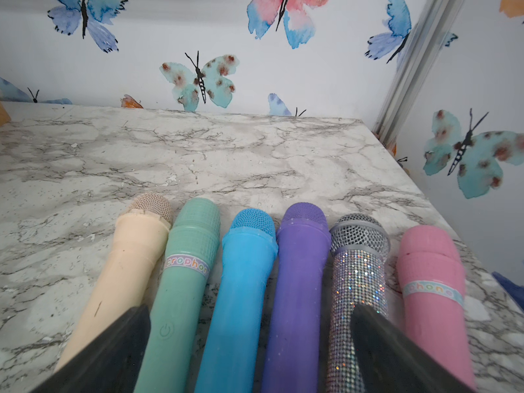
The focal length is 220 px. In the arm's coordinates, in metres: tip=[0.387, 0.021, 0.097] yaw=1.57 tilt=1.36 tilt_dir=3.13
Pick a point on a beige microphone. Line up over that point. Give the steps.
Beige microphone: pixel (132, 251)
Going straight down, the gripper lands at: (239, 364)
Error right in the image ≈ -0.085 m
Error up in the image ≈ 0.064 m
Image right, in the arm's axes = (cos(yaw), sin(yaw)) = (cos(1.57), sin(1.57)) = (0.001, 1.000)
Image up, in the arm's axes = (-sin(yaw), cos(yaw)) = (-1.000, 0.001)
Move = error right * image right + error up * image up = -0.085 * (0.001, 1.000) + 0.064 * (-1.000, 0.001) = (-0.064, -0.085) m
Target = tip + move = (0.387, 0.021) + (-0.064, -0.085) = (0.323, -0.064) m
Length of the move = sqrt((-0.064)^2 + (-0.085)^2) = 0.106 m
Lined up before moving (within 0.02 m)? 0.106 >= 0.02, so no
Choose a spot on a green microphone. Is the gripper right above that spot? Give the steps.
Green microphone: pixel (190, 272)
Going straight down, the gripper lands at: (239, 364)
Error right in the image ≈ -0.038 m
Error up in the image ≈ 0.052 m
Image right, in the arm's axes = (cos(yaw), sin(yaw)) = (cos(1.57), sin(1.57)) = (0.001, 1.000)
Image up, in the arm's axes = (-sin(yaw), cos(yaw)) = (-1.000, 0.001)
Move = error right * image right + error up * image up = -0.038 * (0.001, 1.000) + 0.052 * (-1.000, 0.001) = (-0.052, -0.038) m
Target = tip + move = (0.387, 0.021) + (-0.052, -0.038) = (0.335, -0.017) m
Length of the move = sqrt((-0.052)^2 + (-0.038)^2) = 0.064 m
Lined up (within 0.02 m)? 0.064 >= 0.02, so no
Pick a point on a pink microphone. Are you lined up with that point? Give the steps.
Pink microphone: pixel (428, 272)
Going straight down, the gripper lands at: (239, 364)
Error right in the image ≈ 0.148 m
Error up in the image ≈ 0.058 m
Image right, in the arm's axes = (cos(yaw), sin(yaw)) = (cos(1.57), sin(1.57)) = (0.001, 1.000)
Image up, in the arm's axes = (-sin(yaw), cos(yaw)) = (-1.000, 0.001)
Move = error right * image right + error up * image up = 0.148 * (0.001, 1.000) + 0.058 * (-1.000, 0.001) = (-0.058, 0.148) m
Target = tip + move = (0.387, 0.021) + (-0.058, 0.148) = (0.329, 0.169) m
Length of the move = sqrt((-0.058)^2 + 0.148^2) = 0.159 m
Lined up (within 0.02 m)? 0.159 >= 0.02, so no
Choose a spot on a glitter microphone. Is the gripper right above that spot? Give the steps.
Glitter microphone: pixel (356, 272)
Going straight down, the gripper lands at: (239, 364)
Error right in the image ≈ 0.089 m
Error up in the image ≈ 0.056 m
Image right, in the arm's axes = (cos(yaw), sin(yaw)) = (cos(1.57), sin(1.57)) = (0.001, 1.000)
Image up, in the arm's axes = (-sin(yaw), cos(yaw)) = (-1.000, 0.001)
Move = error right * image right + error up * image up = 0.089 * (0.001, 1.000) + 0.056 * (-1.000, 0.001) = (-0.056, 0.089) m
Target = tip + move = (0.387, 0.021) + (-0.056, 0.089) = (0.331, 0.110) m
Length of the move = sqrt((-0.056)^2 + 0.089^2) = 0.105 m
Lined up (within 0.02 m)? 0.105 >= 0.02, so no
